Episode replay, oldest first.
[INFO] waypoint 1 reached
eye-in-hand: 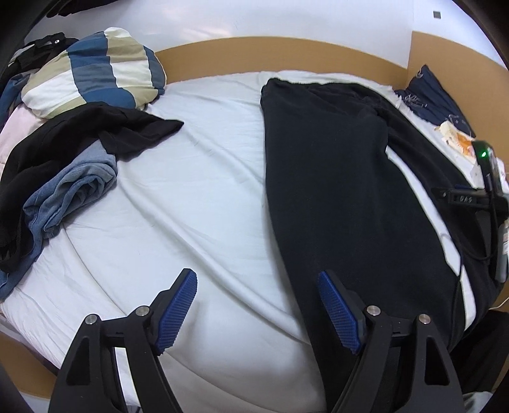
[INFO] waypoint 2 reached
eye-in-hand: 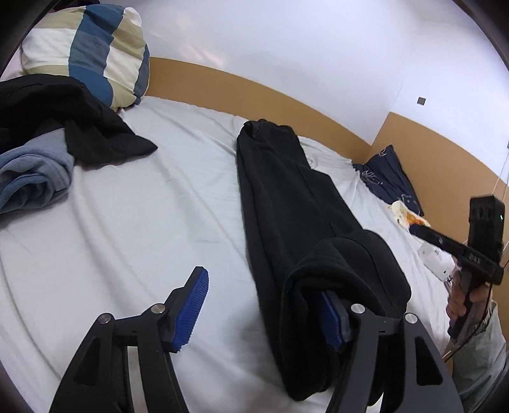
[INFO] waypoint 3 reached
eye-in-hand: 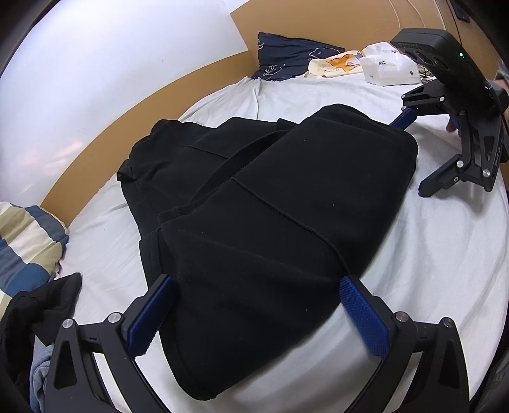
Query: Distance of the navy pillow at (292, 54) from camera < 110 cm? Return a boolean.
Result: True
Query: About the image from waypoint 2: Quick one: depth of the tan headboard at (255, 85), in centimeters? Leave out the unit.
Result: 83.8
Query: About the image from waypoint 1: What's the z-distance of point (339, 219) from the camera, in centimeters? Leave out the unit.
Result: 18.3
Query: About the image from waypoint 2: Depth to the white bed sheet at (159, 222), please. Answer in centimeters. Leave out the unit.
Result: 19.6
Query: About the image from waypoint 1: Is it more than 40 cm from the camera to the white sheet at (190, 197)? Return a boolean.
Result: False
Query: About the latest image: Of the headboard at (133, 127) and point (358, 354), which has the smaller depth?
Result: point (358, 354)
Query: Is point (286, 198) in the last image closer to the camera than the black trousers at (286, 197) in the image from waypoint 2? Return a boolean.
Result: True
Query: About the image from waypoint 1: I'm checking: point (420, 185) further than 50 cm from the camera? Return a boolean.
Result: False
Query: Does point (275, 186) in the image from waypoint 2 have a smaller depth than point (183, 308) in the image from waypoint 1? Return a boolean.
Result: False
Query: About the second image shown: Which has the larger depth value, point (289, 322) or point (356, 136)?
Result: point (356, 136)
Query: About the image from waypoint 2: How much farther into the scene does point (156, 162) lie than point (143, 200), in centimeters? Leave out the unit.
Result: 7.6
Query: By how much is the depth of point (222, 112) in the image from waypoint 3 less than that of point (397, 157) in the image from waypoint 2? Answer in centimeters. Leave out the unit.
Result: 41.9
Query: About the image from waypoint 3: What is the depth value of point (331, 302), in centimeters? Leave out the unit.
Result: 9.6
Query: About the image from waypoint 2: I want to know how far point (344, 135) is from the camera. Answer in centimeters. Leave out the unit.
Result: 110.3
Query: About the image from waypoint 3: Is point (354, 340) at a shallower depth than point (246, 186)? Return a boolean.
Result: True
